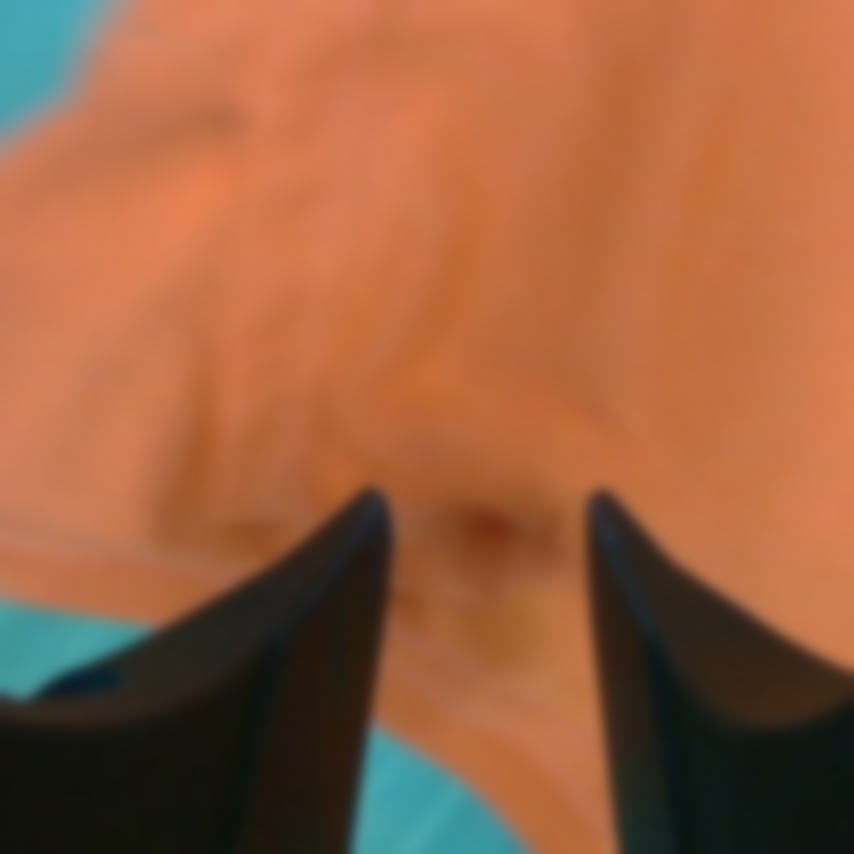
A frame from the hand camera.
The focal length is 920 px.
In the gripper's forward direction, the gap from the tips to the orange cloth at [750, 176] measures seven centimetres.
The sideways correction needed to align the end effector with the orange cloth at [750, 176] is five centimetres to the right.
